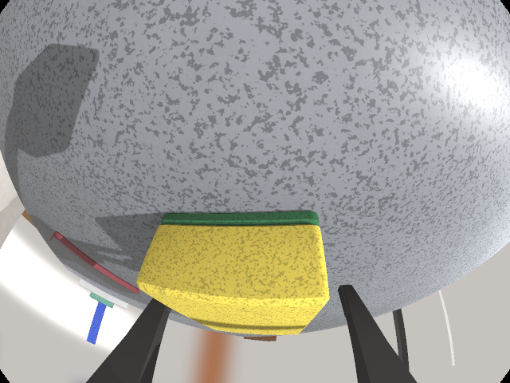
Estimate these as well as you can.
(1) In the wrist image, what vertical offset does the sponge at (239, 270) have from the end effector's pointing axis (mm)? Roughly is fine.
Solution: up: 48 millimeters
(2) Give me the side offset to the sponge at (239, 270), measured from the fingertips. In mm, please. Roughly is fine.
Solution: left: 6 millimeters
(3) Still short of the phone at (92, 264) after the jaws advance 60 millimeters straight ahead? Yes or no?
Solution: no
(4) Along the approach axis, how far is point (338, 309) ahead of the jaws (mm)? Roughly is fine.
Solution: ~45 millimeters
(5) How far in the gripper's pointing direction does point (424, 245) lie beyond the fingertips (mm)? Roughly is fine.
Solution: ~7 millimeters
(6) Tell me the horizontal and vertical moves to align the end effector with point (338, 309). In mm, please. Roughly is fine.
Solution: right: 104 millimeters / down: 131 millimeters
